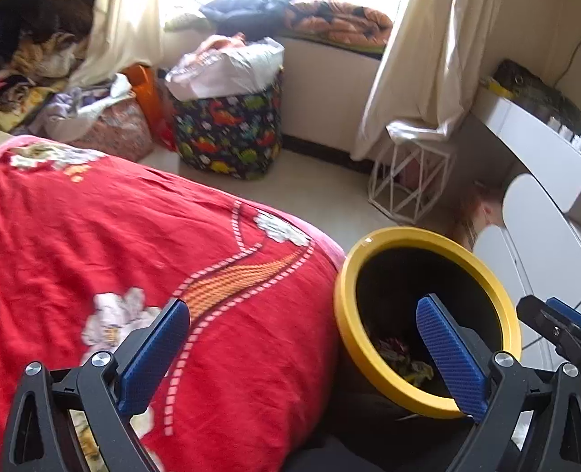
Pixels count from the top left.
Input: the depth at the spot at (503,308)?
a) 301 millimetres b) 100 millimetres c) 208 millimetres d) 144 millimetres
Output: a) 301 millimetres
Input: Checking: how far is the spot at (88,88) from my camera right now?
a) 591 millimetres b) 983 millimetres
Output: b) 983 millimetres
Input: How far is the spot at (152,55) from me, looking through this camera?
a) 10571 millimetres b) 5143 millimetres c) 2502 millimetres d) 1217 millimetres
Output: d) 1217 millimetres
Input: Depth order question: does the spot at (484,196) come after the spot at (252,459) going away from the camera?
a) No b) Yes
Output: b) Yes
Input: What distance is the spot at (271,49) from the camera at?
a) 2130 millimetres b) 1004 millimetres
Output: b) 1004 millimetres
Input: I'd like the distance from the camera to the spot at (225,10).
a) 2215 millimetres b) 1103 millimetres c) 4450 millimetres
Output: b) 1103 millimetres
